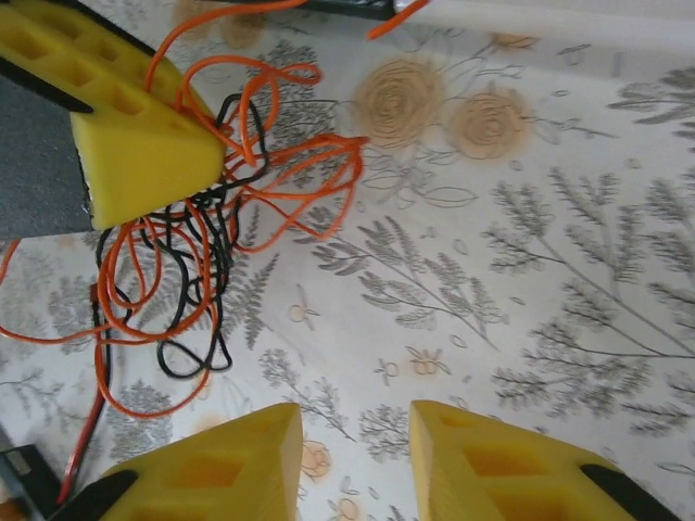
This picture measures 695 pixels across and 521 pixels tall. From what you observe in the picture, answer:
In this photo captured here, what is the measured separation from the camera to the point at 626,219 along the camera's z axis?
0.468 ft

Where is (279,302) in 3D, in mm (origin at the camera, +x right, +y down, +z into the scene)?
(-34, 20, 204)

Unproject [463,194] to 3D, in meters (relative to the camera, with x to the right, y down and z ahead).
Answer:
(0.045, -0.026, 0.168)

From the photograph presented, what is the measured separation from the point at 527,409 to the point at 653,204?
0.270ft

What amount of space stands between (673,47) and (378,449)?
0.182m

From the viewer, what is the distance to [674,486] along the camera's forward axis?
0.433 ft

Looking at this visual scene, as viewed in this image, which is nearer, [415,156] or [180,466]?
[180,466]

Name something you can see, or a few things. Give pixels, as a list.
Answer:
- cables [197, 240]

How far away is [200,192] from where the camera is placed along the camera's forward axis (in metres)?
0.139

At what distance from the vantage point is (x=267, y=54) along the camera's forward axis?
0.218m

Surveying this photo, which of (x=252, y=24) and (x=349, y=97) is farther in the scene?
(x=252, y=24)

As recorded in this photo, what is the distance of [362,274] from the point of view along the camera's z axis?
0.186 meters

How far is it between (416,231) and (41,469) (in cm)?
28.4

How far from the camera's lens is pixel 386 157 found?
0.605 feet

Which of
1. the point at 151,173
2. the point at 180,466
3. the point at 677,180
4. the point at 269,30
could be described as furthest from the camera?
the point at 269,30

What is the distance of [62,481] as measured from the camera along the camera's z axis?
0.868 ft

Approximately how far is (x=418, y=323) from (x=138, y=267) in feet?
0.516

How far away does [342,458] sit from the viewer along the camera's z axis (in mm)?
183
